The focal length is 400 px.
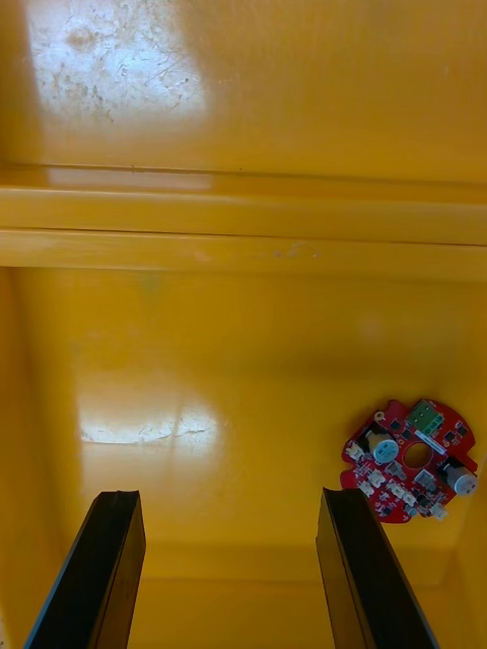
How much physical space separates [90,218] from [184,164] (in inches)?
2.83

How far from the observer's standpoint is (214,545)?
298 millimetres

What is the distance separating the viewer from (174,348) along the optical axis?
0.237m

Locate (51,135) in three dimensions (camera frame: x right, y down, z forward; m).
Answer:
(-0.091, -0.089, 0.197)

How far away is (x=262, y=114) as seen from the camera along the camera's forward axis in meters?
0.192

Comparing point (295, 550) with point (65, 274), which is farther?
point (295, 550)

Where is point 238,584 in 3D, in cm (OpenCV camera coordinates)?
(0.4, 21.4, 31.3)

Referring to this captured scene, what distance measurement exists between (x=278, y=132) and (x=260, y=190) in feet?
0.166

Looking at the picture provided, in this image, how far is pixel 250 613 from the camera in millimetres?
304

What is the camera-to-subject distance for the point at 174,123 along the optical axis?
0.194 meters

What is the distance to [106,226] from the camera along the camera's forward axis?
14.9cm

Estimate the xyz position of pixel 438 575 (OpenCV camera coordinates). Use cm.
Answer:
(16.1, 20.5, 31.0)

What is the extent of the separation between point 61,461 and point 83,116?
217 mm

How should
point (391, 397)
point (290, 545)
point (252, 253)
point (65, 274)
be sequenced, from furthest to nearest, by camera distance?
point (290, 545) > point (391, 397) > point (65, 274) > point (252, 253)

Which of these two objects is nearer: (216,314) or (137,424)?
(216,314)

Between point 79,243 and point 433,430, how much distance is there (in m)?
0.234

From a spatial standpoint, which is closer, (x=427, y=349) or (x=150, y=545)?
(x=427, y=349)

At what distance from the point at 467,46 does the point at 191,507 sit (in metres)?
0.313

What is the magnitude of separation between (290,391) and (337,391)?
1.15 inches

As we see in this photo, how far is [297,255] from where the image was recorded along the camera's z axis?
15.3 centimetres

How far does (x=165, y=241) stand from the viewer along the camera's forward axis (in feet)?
0.496

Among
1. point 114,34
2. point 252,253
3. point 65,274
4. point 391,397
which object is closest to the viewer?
point 252,253

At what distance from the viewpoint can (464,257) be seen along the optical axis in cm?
15.2
